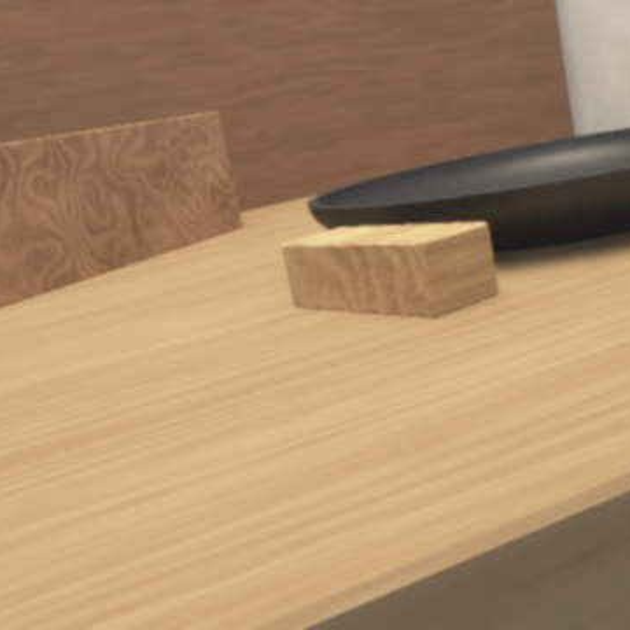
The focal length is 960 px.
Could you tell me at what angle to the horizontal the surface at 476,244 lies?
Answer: 90°.
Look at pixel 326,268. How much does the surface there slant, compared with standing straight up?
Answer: 0°.
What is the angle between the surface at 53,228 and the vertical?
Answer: 0°.
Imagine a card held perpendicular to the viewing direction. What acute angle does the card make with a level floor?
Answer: 79°.
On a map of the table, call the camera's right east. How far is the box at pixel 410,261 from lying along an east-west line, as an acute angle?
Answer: 54°.
